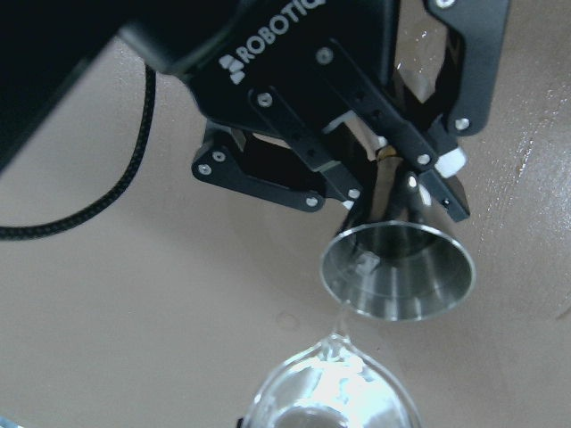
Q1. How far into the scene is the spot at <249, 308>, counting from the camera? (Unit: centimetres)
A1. Somewhere near 51.8 cm.

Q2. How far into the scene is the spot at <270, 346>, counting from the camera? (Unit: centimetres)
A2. Somewhere near 54.3 cm.

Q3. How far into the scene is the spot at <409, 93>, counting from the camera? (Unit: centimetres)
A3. Somewhere near 15.5 cm.

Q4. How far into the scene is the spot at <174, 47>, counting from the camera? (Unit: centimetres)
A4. Somewhere near 11.5 cm.

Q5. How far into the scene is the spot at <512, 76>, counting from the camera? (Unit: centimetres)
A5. Somewhere near 30.1 cm.

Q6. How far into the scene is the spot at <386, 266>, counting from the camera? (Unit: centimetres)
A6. Somewhere near 15.2 cm.

